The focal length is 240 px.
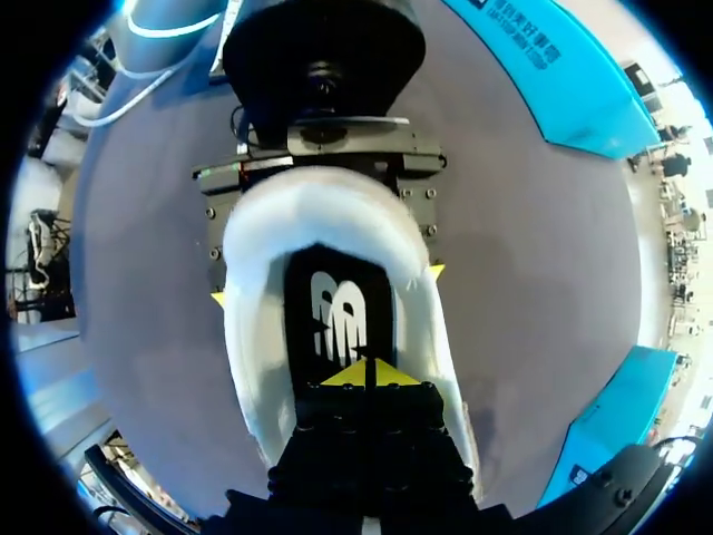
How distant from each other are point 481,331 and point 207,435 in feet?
0.876

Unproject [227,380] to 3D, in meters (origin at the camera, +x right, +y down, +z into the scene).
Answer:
(-0.113, 0.083, 0.144)

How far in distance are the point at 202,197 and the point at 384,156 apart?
0.470 feet

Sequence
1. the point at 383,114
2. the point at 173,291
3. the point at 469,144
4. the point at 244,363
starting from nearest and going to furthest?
the point at 244,363
the point at 383,114
the point at 173,291
the point at 469,144

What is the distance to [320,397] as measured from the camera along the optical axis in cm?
7.3

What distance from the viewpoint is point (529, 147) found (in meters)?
0.183

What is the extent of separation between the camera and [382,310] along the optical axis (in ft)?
0.388

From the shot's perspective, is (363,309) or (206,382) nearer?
(363,309)

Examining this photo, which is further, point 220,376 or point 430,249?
point 220,376

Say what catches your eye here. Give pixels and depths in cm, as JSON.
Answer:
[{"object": "black insole", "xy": [333, 307], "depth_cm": 11.8}]

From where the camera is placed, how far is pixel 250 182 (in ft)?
0.333

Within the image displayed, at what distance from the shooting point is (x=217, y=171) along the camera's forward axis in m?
0.088

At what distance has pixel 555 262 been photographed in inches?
7.38

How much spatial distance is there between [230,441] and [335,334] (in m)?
0.165

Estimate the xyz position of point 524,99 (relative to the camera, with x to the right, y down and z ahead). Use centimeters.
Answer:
(18.9, -21.8, 18.4)

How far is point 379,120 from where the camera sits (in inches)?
3.74

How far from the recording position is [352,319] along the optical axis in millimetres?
119
